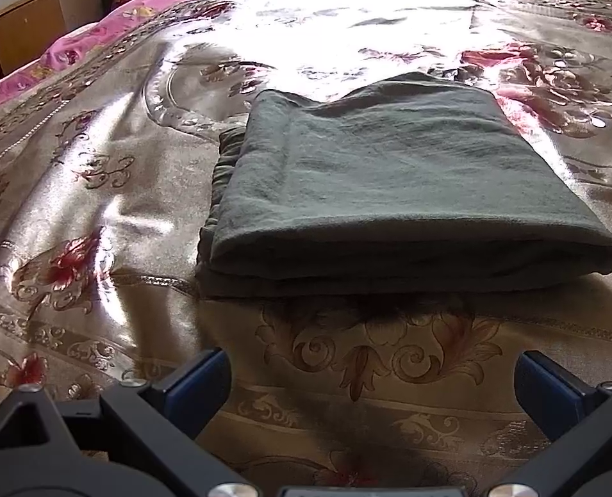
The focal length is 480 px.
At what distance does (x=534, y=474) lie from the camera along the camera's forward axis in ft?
0.201

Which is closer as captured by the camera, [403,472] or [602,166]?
[403,472]

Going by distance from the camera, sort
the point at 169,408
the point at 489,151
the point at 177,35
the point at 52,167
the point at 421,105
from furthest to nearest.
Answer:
the point at 177,35
the point at 52,167
the point at 421,105
the point at 489,151
the point at 169,408

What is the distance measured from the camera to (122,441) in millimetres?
81

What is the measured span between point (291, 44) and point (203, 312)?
0.471 m

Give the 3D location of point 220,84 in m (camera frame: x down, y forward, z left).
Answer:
(-0.181, 0.505, 0.098)

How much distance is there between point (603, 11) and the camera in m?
0.645

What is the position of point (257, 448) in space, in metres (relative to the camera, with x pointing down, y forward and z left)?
(0.084, 0.189, 0.022)

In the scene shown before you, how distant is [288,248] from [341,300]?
0.035 metres

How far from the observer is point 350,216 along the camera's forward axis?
0.193 m

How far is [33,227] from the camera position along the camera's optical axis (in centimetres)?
33.1

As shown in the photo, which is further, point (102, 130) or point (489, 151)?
point (102, 130)

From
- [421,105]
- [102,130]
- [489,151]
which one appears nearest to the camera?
[489,151]

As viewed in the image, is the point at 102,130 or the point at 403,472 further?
the point at 102,130

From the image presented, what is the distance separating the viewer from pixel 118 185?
1.238ft

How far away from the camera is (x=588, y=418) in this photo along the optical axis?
7.5 cm

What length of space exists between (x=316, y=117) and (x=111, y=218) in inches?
6.59

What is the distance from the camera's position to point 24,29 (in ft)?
4.198

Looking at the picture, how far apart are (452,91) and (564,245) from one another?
7.88 inches

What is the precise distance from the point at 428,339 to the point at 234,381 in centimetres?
9.0

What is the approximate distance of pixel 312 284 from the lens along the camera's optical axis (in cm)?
21.6

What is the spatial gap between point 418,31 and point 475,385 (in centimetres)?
55.7

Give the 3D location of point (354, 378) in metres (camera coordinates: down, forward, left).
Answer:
(0.052, 0.188, -0.019)
